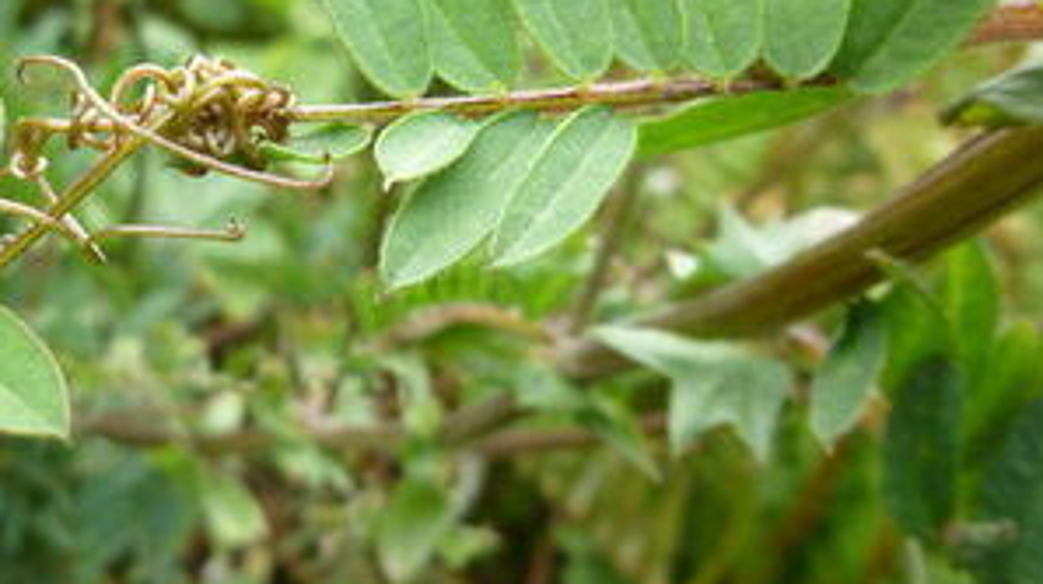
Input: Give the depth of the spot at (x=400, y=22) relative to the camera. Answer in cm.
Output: 14.2 cm.
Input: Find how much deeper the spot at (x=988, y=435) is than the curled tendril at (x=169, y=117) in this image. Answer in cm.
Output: 2.8 cm.
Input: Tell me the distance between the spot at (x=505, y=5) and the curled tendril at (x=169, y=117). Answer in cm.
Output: 2.3 cm.
